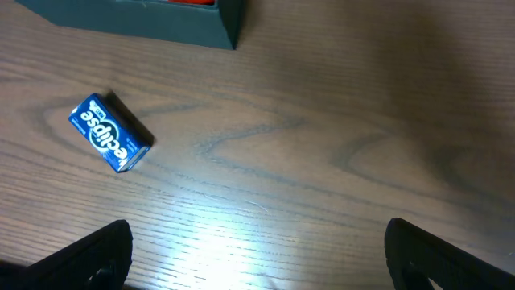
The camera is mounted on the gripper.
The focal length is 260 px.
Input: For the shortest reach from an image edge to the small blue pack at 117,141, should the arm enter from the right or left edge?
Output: Left.
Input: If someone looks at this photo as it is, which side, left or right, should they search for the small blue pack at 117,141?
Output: Left.
